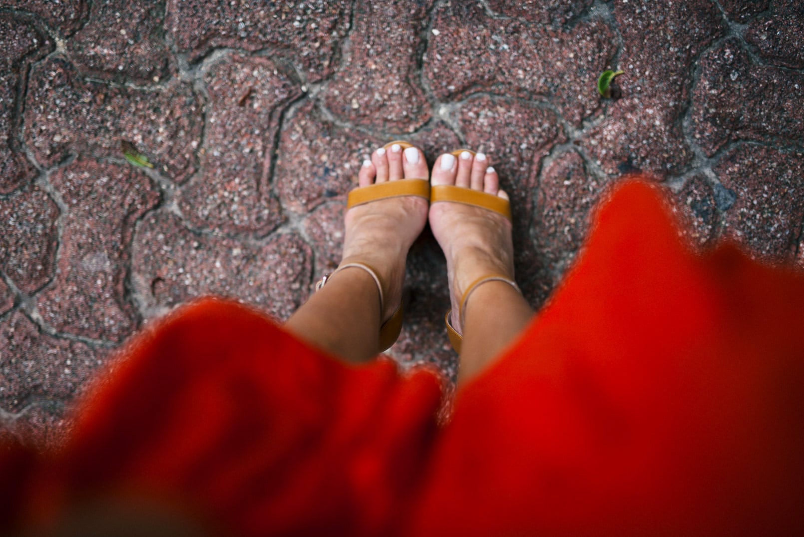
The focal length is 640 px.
Input: Find which of the spot at pixel (634, 378) and the tan leather sandal at (366, 198) lies farther from the camera.
Options: the spot at pixel (634, 378) | the tan leather sandal at (366, 198)
Output: the tan leather sandal at (366, 198)
Input: Find which of the spot at pixel (9, 135) and the spot at pixel (794, 405) lies farther from the camera.
Options: the spot at pixel (794, 405) | the spot at pixel (9, 135)
Output: the spot at pixel (9, 135)
Input: Tell me the distance from the camera to the sandal ankle strap at (356, 266).
Options: 62.1 cm | 182.3 cm | 106.4 cm | 36.2 cm
Output: 62.1 cm
Input: What's the camera's distance to the spot at pixel (177, 139)?
Options: 68.1 cm | 144.7 cm
Output: 68.1 cm
